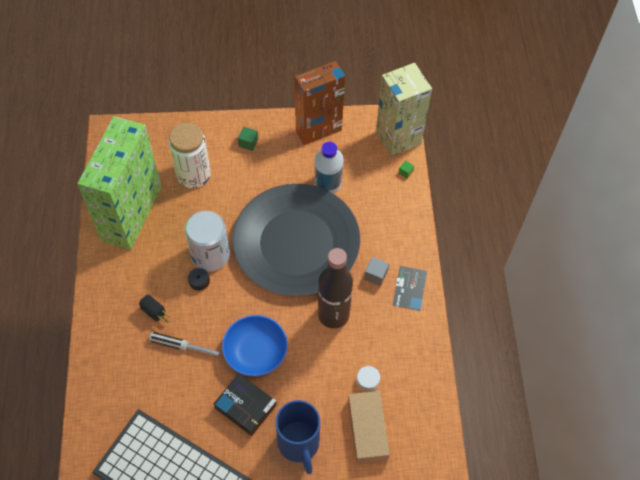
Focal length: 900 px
Q: does the screwdriver seen at 179,343 exceed 0.7 metres in distance from the camera
Reply YES or NO.
A: YES
Q: How far would I have to move to get from the mug seen at 298,428 to the spot at pixel 340,110 in a straight line? In metres, please. Round it. Number only.
A: 0.6
Q: What distance separates the mug seen at 298,428 from the camera? In metres, please. Round it. Number only.
A: 1.6
Q: For this image, determine the depth of the spot at pixel 248,263. In metres, please. Round it. Number only.
A: 1.7
